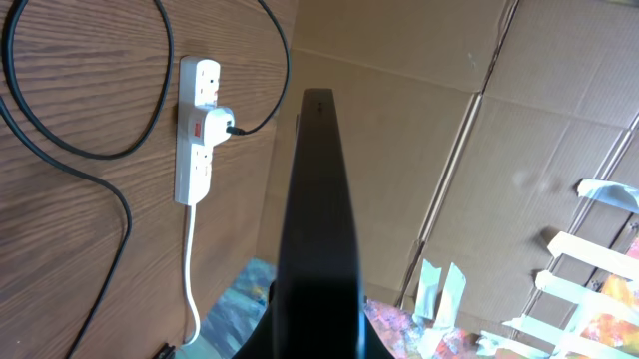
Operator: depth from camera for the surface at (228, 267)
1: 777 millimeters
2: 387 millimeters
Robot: 1
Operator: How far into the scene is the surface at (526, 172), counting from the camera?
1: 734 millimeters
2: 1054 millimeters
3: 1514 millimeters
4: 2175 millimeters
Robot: 1
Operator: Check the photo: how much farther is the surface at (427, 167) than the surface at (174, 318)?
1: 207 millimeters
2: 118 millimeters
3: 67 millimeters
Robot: 1
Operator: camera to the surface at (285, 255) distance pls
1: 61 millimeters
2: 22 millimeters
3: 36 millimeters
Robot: 1
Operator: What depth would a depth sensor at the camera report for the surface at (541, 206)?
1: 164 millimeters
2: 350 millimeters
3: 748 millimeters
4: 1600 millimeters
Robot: 3
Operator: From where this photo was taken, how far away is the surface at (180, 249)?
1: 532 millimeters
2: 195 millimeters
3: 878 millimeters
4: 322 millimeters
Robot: 1
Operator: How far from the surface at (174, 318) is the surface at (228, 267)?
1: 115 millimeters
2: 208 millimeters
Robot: 2
